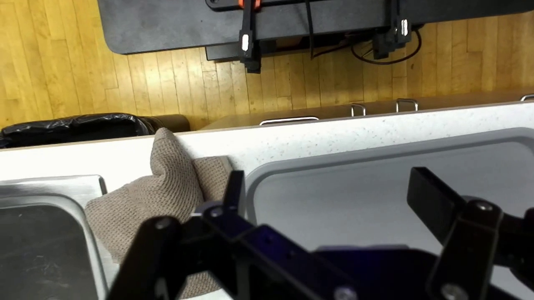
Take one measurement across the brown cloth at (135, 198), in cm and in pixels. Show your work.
Actual size ≈ 15.4 cm
Opposite edges: (90, 227), (198, 158)
Size in pixels = √((198 − 90)² + (227 − 158)²) = 128 px
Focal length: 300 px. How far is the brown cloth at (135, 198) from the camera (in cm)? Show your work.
Distance = focal length × actual size / size in pixels = 300 × 15.4 / 128 = 36.1 cm
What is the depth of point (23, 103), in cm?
127.5
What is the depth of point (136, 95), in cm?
126.4
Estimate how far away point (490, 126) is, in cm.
39.1
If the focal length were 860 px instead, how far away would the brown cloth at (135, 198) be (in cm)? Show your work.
Distance = focal length × actual size / size in pixels = 860 × 15.4 / 128 = 103.5 cm
